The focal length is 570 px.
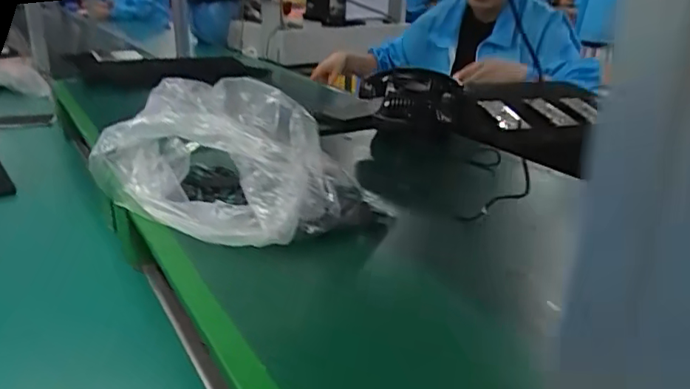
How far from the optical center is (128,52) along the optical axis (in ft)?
8.418

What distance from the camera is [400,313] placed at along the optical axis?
0.614 metres

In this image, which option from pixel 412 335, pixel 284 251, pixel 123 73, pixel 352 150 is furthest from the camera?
pixel 123 73

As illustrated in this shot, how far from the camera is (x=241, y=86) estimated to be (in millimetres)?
570

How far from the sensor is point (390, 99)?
2.775ft

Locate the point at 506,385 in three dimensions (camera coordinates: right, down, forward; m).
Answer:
(0.175, 0.207, 0.619)

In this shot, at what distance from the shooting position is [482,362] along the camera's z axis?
2.017 feet

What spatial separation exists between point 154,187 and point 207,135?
0.111m

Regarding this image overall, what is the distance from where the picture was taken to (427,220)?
0.609 meters

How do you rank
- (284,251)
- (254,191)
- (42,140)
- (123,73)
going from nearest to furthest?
(254,191), (284,251), (42,140), (123,73)

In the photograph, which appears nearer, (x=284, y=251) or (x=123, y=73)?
(x=284, y=251)

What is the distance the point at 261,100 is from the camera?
1.891 feet

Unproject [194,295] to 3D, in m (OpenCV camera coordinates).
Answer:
(-0.118, 0.079, 0.449)

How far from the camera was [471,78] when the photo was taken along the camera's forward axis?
1053mm

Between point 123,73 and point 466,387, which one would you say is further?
point 123,73

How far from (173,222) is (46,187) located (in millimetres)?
623

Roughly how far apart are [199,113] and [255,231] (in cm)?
13.3

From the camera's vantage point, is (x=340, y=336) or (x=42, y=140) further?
(x=42, y=140)

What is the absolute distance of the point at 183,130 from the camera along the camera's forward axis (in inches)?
21.59

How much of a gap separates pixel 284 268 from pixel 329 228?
78 mm

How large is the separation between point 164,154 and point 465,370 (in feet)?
1.342

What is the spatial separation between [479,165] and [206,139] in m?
0.390

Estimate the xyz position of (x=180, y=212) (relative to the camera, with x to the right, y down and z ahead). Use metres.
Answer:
(-0.154, 0.017, 0.534)
